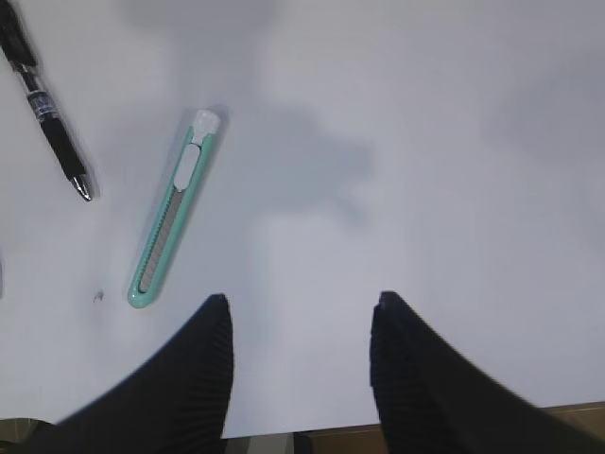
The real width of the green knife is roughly 0.7 inches.
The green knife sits 11.2 inches from the camera.
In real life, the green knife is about 5.0 inches long.
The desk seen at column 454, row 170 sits 11.5 inches from the camera.
